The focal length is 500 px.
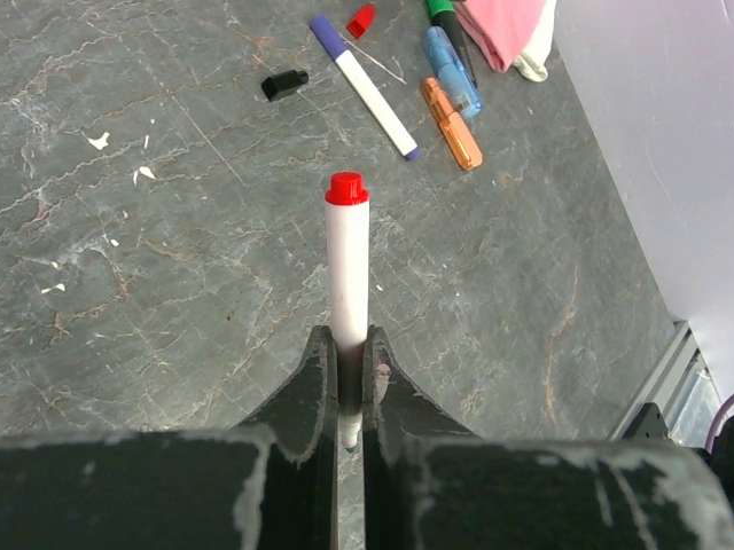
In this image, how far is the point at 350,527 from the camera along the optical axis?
0.361ft

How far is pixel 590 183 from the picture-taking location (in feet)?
1.96

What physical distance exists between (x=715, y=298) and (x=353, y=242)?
27.84 inches

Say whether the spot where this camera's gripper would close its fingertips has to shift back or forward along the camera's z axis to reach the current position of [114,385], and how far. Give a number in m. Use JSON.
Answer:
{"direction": "forward", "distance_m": 0.067}

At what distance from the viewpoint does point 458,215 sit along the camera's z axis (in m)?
0.41

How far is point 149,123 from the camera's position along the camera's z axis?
25.9 cm

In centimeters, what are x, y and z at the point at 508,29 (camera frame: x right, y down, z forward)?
(14.6, -25.3, 51.0)

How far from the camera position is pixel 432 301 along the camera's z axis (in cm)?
36.3

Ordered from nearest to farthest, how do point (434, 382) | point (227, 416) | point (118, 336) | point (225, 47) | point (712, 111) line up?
point (118, 336), point (227, 416), point (225, 47), point (434, 382), point (712, 111)

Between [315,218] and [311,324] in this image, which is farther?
[315,218]

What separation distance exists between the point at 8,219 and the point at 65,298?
4.0cm

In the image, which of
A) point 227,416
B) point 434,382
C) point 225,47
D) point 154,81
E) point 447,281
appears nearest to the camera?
point 227,416

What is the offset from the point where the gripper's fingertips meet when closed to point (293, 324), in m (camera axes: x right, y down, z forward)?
(-0.038, 0.009, 0.134)

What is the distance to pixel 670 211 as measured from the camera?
0.65 metres

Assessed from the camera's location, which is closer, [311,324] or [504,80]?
[311,324]

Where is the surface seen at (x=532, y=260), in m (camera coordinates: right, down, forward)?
(0.155, -0.013, 0.468)

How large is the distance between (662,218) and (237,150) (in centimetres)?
59.3

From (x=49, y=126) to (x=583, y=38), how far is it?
0.66m

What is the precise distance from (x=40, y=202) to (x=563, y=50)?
2.199 ft

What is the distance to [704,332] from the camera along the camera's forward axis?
67.2cm

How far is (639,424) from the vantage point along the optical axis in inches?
19.91

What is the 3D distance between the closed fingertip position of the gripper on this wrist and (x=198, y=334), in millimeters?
127

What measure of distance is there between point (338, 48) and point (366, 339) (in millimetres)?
295

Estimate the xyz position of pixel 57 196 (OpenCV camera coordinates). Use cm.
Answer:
(-14.0, -3.6, 22.1)

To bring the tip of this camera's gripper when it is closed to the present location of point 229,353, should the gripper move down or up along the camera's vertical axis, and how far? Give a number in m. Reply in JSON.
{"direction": "down", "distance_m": 0.021}

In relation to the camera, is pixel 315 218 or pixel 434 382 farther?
pixel 434 382

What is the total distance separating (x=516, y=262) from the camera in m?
0.45
